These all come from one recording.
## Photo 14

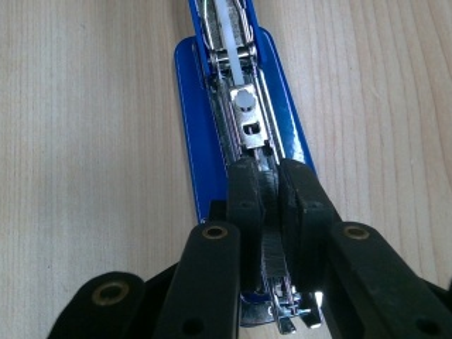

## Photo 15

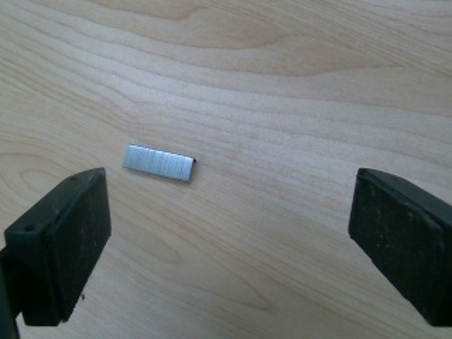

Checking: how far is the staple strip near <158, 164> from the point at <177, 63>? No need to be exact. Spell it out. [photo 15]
sixty millimetres

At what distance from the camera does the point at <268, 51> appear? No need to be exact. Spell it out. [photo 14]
one hundred forty-five millimetres

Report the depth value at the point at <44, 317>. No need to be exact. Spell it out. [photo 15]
sixty-five millimetres

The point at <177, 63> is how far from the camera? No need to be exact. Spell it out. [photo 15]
one hundred seventy millimetres

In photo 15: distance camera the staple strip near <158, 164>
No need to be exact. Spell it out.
one hundred fifty-three millimetres

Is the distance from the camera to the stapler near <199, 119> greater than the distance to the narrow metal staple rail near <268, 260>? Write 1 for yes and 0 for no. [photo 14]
1

